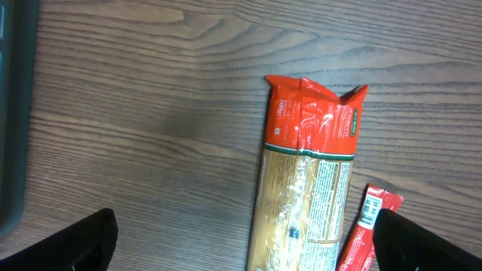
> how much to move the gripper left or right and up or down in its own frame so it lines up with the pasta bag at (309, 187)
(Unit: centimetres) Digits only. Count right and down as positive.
[5.9, 6.3]
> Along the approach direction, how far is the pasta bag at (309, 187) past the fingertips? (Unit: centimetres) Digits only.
10.2
